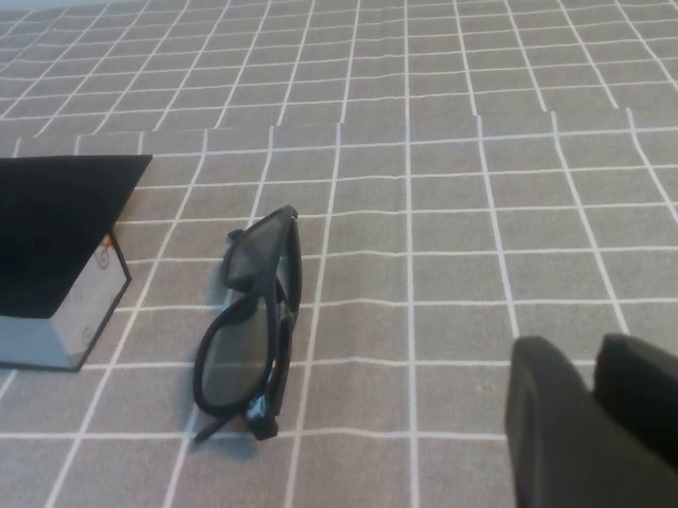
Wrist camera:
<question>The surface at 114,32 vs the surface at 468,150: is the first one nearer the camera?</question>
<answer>No.</answer>
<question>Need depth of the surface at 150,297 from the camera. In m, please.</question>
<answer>Around 0.355 meters.</answer>
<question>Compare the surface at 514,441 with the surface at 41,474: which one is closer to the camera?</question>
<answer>The surface at 514,441.</answer>
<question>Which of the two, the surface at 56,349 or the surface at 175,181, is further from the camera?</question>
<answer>The surface at 175,181.</answer>
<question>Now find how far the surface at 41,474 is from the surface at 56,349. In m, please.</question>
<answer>Around 0.061 meters.</answer>
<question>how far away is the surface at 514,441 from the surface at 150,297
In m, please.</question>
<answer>Around 0.276 meters.</answer>
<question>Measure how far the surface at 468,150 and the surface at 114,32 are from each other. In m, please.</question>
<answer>Around 0.456 meters.</answer>
